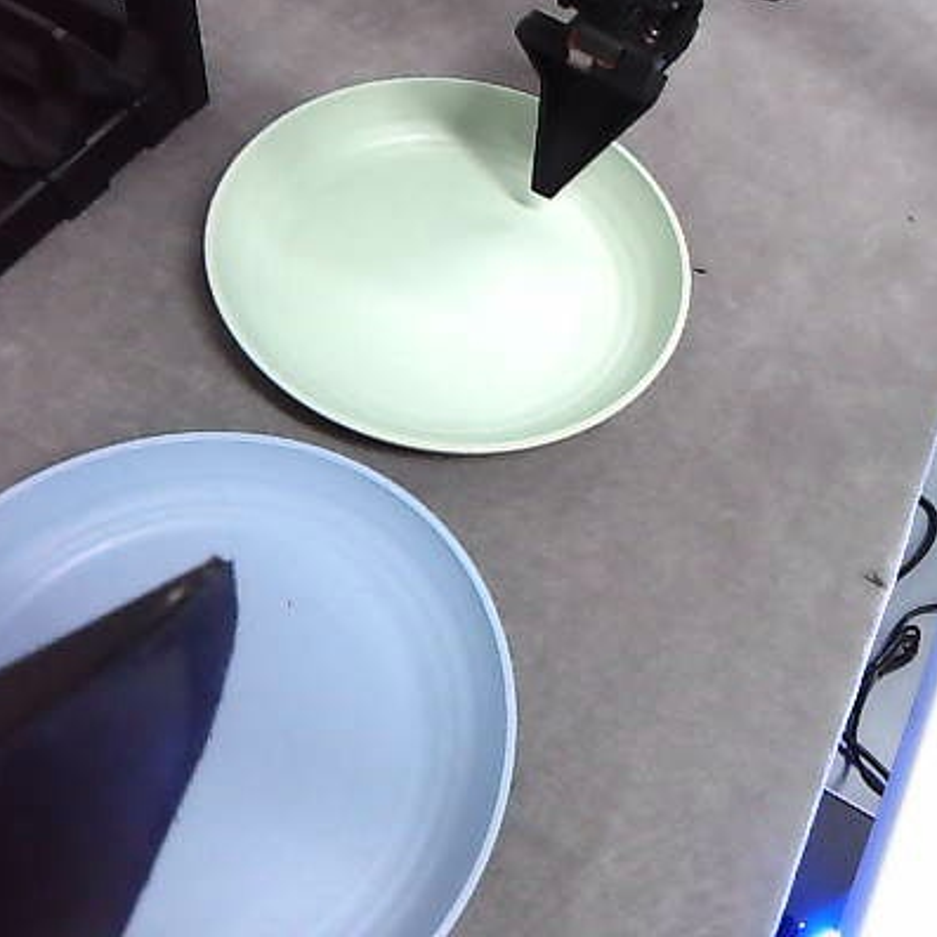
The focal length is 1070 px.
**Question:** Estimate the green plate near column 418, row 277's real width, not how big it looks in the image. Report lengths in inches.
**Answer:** about 8in

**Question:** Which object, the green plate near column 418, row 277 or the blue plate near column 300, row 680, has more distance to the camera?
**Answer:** the green plate

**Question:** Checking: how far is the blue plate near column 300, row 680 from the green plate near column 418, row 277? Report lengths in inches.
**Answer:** about 15in

